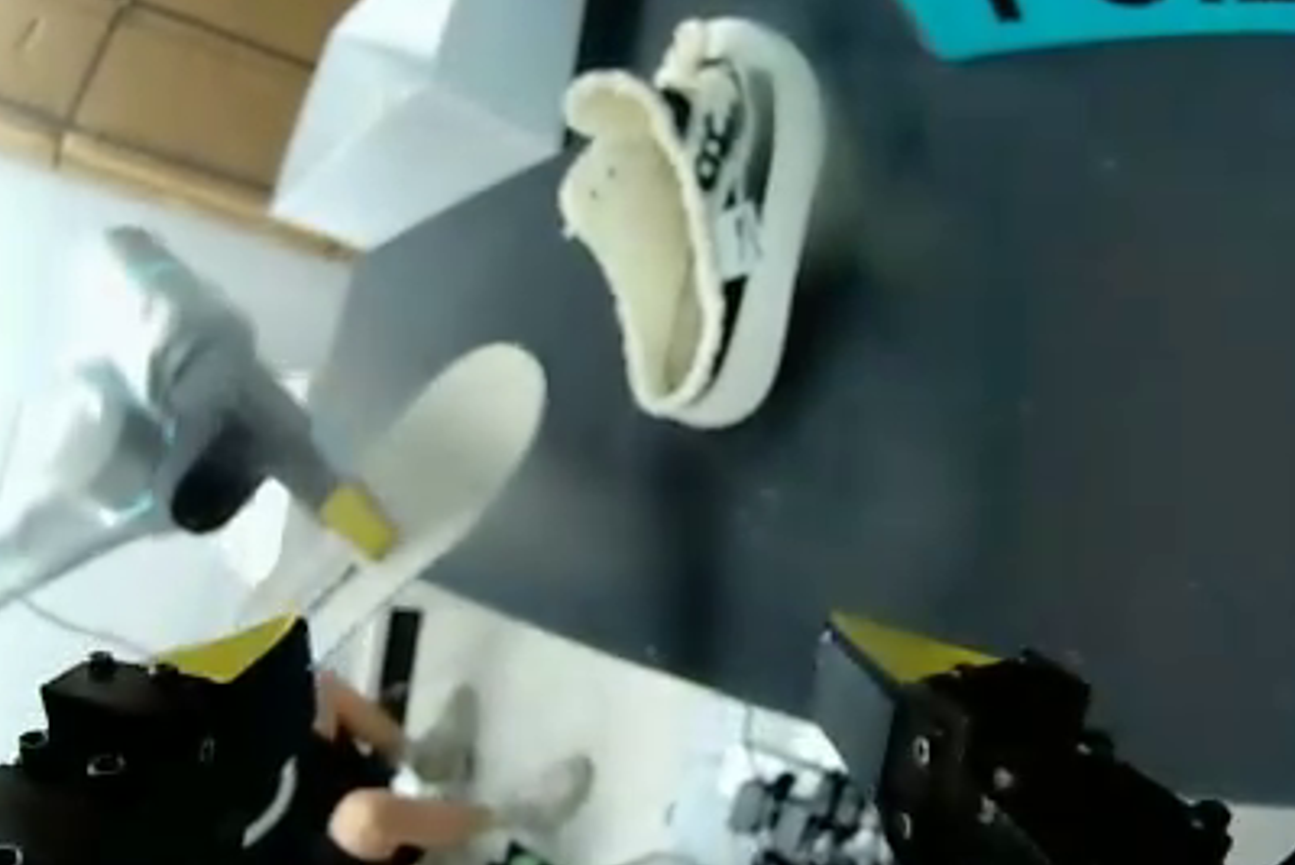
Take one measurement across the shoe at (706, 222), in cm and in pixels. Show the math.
True size ~ 13.6 cm
Endpoints: (563, 217), (803, 226)
Size in pixels = sqrt((803 - 563)**2 + (226 - 217)**2) = 240 px
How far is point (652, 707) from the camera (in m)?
1.229
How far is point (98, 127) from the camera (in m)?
1.178
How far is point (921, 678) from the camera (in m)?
0.077
